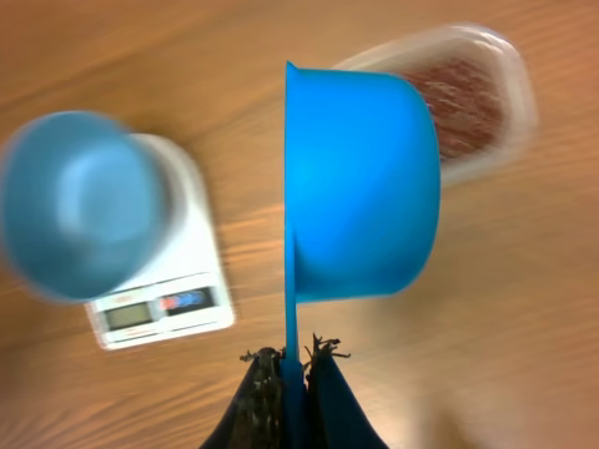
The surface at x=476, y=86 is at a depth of 338 mm.
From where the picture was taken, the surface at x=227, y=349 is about 438 mm away.
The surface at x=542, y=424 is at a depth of 379 mm.
